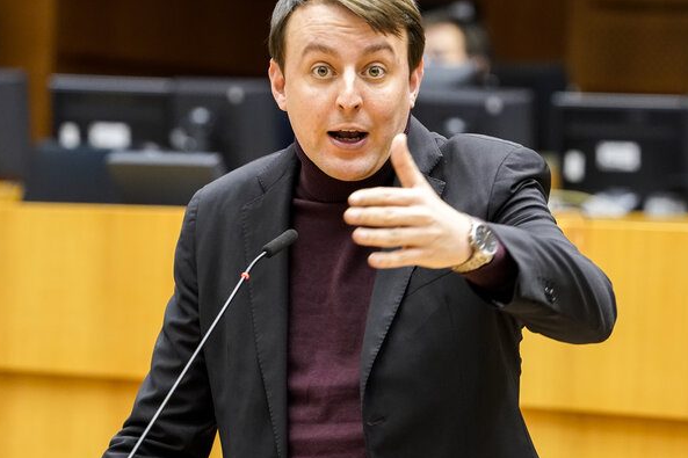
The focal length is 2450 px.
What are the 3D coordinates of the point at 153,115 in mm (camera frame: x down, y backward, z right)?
(-421, -9061, -704)

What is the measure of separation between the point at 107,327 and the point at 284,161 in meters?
2.48

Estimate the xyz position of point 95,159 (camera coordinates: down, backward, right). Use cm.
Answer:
(-24, -836, -85)

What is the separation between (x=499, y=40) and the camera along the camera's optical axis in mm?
16756

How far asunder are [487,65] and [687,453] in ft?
18.8

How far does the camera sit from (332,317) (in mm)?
3129

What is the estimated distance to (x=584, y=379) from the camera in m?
5.22

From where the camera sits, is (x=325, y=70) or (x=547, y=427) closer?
(x=325, y=70)

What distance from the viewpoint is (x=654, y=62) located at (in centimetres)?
1555

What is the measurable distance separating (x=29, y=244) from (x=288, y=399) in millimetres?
2934

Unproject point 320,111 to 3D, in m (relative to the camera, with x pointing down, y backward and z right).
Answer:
(-0.14, -2.99, -0.03)

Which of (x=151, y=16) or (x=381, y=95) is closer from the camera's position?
(x=381, y=95)

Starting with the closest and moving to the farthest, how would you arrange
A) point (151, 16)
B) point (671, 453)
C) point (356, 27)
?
1. point (356, 27)
2. point (671, 453)
3. point (151, 16)

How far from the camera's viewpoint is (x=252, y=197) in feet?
10.7

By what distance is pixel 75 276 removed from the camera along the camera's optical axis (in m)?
5.83

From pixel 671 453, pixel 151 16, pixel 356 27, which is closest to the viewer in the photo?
pixel 356 27

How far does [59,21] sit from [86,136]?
16.8 ft

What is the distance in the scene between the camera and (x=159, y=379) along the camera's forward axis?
3236 millimetres

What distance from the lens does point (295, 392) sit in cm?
307

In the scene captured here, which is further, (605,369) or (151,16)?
(151,16)

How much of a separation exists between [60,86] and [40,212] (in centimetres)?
330

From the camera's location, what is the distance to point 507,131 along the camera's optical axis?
7943mm

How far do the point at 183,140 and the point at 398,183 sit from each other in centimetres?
543
